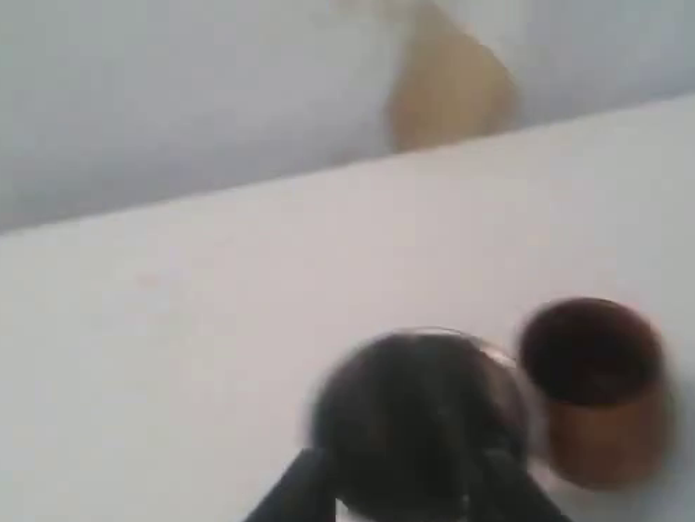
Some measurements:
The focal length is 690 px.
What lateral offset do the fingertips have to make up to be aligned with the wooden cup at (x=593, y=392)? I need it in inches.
Right by 4.4 in
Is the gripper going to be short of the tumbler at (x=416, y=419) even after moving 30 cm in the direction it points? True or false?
False
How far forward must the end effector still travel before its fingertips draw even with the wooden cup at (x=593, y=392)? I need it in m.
0.240 m
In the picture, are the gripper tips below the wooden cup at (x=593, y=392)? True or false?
True
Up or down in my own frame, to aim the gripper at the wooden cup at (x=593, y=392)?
Down
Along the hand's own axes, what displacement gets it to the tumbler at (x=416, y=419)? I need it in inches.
Right by 0.4 in, down by 3.4 in, forward by 6.7 in
